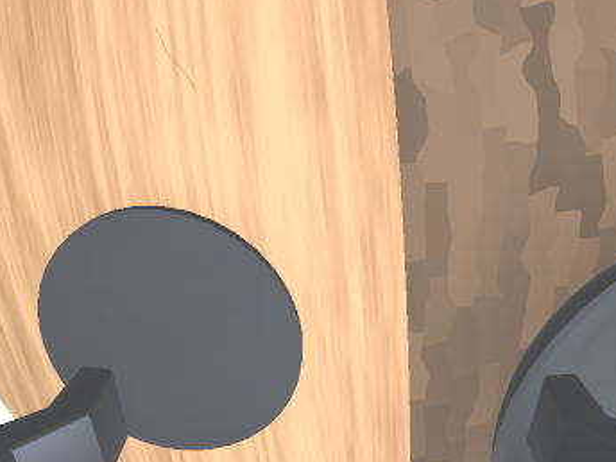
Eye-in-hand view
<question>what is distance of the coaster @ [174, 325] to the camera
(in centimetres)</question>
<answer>Maybe 17.5 cm.</answer>
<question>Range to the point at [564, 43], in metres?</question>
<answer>Maybe 0.142 m.</answer>
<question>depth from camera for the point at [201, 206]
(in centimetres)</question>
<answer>16.4 cm or so.</answer>
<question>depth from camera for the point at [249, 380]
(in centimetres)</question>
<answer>Its depth is about 18.0 cm.</answer>
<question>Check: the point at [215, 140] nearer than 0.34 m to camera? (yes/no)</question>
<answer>yes</answer>
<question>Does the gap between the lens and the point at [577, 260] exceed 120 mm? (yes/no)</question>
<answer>yes</answer>
